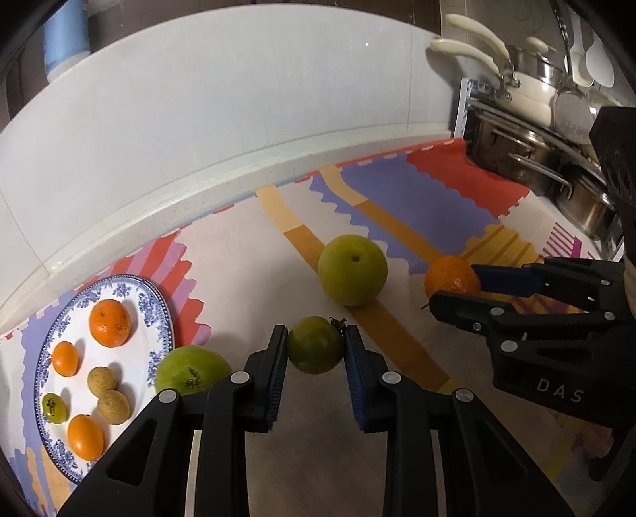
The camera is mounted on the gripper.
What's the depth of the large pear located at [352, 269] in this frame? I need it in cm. About 15.0cm.
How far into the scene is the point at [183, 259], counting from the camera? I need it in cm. About 22.5cm.
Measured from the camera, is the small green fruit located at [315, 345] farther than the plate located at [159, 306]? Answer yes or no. No.
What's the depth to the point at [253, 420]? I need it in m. About 0.063m.
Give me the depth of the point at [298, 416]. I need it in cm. About 12.7cm.
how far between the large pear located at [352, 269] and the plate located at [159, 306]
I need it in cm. About 15.7cm.
